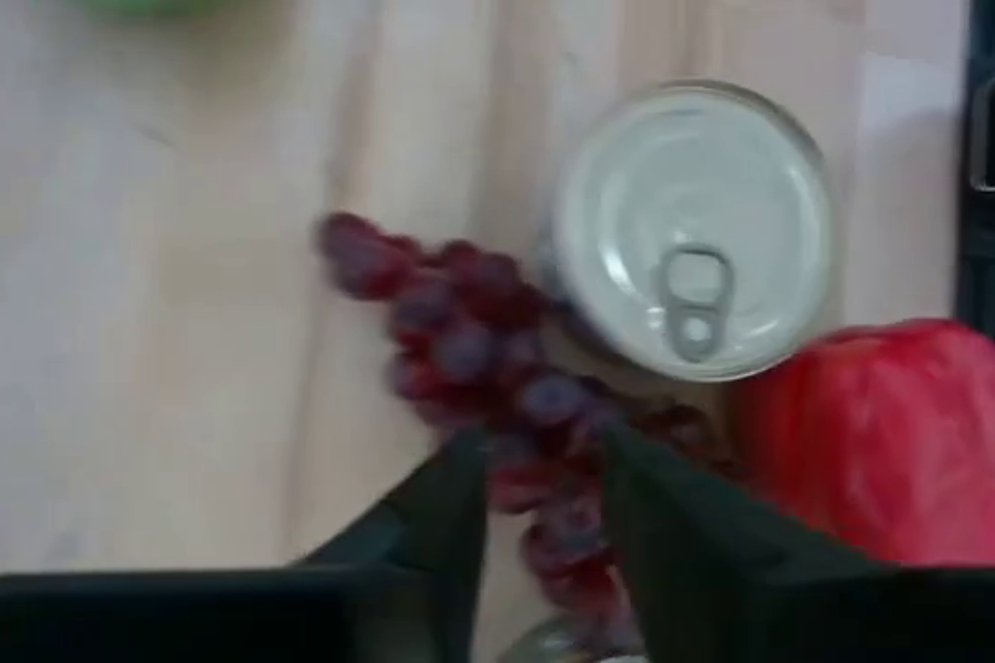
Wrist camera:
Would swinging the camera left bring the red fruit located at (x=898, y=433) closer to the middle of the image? no
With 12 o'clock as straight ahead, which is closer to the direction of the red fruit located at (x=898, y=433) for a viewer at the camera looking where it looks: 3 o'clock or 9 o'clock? 3 o'clock
